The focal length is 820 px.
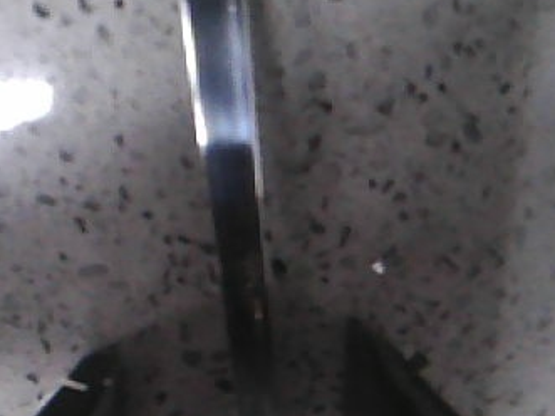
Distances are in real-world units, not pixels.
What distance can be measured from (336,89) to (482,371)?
0.168 feet

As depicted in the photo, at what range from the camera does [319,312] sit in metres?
0.122

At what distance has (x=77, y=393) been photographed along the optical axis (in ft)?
0.326

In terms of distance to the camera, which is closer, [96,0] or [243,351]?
[96,0]

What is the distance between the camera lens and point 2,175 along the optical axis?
0.354 feet

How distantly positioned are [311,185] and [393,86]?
0.057ft

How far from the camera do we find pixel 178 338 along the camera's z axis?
12.1cm

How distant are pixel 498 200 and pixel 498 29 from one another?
0.024 metres

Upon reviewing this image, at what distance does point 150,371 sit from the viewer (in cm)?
12.2

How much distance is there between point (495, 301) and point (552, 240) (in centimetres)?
1.2

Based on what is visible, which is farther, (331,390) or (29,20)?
(331,390)

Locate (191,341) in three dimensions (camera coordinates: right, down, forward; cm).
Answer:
(-1.3, 2.0, 12.1)

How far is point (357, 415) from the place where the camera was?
4.30 inches

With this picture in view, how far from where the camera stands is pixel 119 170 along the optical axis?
0.110 meters

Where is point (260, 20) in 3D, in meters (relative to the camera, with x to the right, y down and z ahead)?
(-0.002, -0.024, 0.105)

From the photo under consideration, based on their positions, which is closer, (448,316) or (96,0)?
(96,0)

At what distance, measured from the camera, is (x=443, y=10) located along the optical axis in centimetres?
10.9

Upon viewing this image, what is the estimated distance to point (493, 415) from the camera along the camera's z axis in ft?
0.439

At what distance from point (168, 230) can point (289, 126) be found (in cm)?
2.2

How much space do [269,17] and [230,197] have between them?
0.025m

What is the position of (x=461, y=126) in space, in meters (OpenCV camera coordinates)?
(0.025, -0.011, 0.115)
